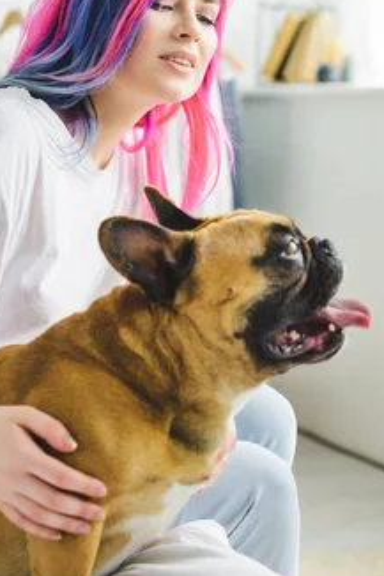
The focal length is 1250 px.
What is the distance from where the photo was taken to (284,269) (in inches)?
42.6

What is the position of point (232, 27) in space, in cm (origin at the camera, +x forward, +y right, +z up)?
(394, 13, 83)

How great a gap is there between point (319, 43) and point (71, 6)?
2.25 metres

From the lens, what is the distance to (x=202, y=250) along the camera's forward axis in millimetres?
1094

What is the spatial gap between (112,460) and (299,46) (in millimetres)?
2681

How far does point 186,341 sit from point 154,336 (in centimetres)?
3

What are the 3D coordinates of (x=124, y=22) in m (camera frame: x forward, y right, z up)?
(1.36, -0.07, 0.29)

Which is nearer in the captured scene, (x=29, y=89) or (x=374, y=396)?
(x=29, y=89)

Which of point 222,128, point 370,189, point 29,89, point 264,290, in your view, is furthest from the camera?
point 370,189

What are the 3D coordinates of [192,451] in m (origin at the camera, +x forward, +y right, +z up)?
(1.12, 0.00, -0.14)

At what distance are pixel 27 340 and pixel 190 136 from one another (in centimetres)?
40

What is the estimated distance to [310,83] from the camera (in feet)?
11.7

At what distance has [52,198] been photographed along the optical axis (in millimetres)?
1345

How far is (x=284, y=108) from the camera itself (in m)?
3.50

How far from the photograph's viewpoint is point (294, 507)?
1.52 meters

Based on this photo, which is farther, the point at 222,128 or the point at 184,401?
the point at 222,128

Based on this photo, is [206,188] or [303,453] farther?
[303,453]

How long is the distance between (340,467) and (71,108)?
192 cm

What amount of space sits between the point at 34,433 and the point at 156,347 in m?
0.13

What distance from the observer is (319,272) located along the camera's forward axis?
3.62 ft

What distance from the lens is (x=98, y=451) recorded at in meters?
1.08

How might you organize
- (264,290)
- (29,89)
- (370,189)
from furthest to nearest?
(370,189), (29,89), (264,290)

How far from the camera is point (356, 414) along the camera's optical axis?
3250 mm
